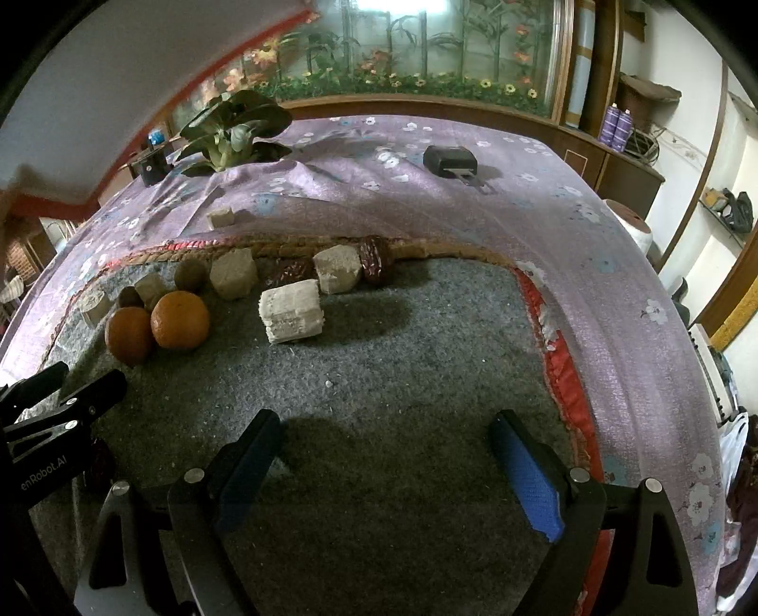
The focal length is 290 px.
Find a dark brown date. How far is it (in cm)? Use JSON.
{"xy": [377, 259], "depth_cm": 14.7}
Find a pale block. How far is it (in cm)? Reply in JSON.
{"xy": [232, 272], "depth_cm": 14.3}
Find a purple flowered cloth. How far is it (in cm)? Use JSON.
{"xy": [354, 176], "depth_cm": 26.3}
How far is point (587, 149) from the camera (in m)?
0.804
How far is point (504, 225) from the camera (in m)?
0.204
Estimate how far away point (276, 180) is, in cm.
27.1
